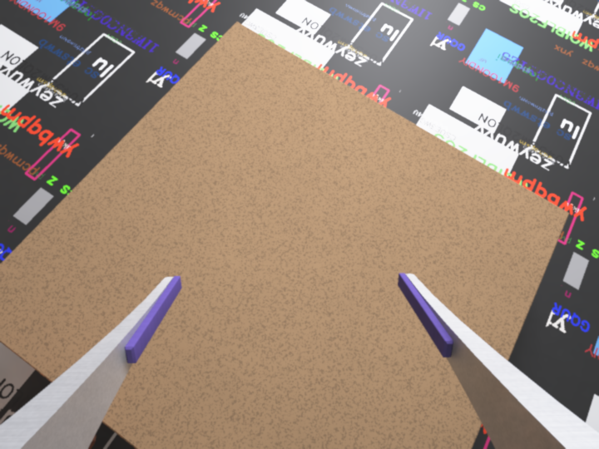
Comparing the spot at pixel (307, 140) and the spot at pixel (410, 76), the smaller distance from the camera belongs to the spot at pixel (307, 140).
Measured from the camera, the box at (279, 263) is 18.4 cm away.
distance from the box at (279, 263) to the spot at pixel (175, 357) is roughly 6.7 cm
From the look of it, the spot at pixel (523, 45) is 30.1 cm from the camera.
The distance between the lens and the spot at pixel (335, 318) is 17.7 cm.
In this image, the depth of the spot at pixel (134, 301) is roughly 17.4 cm.
The distance between the lens and the spot at pixel (200, 357) is 16.8 cm.
As the crow flies, the spot at pixel (410, 76) to the spot at pixel (134, 301) is 25.7 cm.
